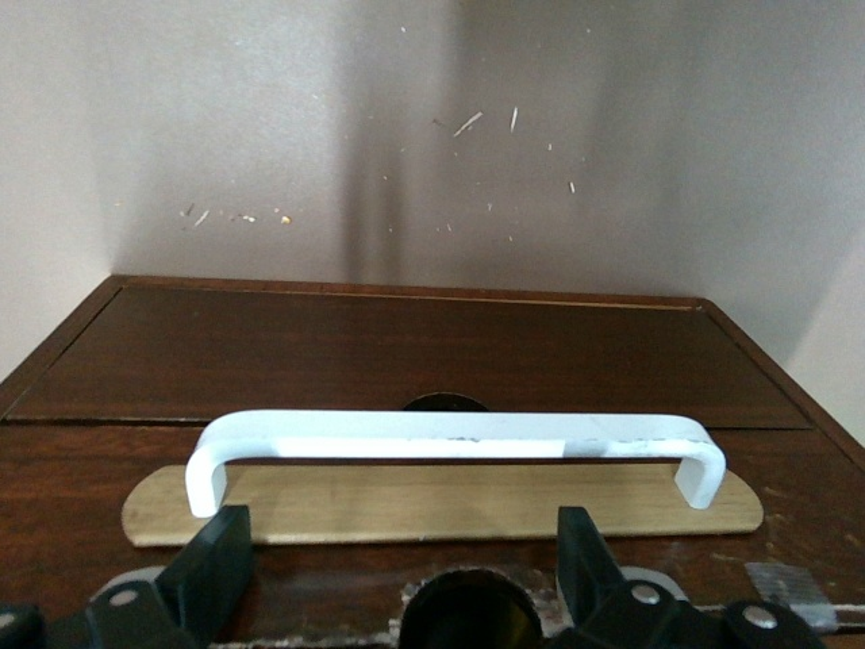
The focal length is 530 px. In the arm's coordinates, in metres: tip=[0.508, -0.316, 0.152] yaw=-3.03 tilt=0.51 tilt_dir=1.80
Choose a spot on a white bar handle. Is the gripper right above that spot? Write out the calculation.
White bar handle: at (446, 434)
Going straight down, the gripper lands at: (403, 528)
Error right in the picture ≈ 0.014 m
Error up in the picture ≈ 0.036 m
Picture right, in the arm's axes = (cos(yaw), sin(yaw)) = (cos(-3.03), sin(-3.03)) = (-0.994, -0.111)
Picture up, in the arm's axes = (-sin(yaw), cos(yaw)) = (0.111, -0.994)
Move = error right × picture right + error up × picture up = 0.014 × (-0.994, -0.111) + 0.036 × (0.111, -0.994) = (-0.010, -0.037) m
Goal = tip + move = (0.508, -0.316) + (-0.010, -0.037) = (0.498, -0.353) m
Distance to move = √((-0.010)² + (-0.037)²) = 0.038 m
Lined up (within 0.02 m)? 0.038 ≥ 0.02, so no
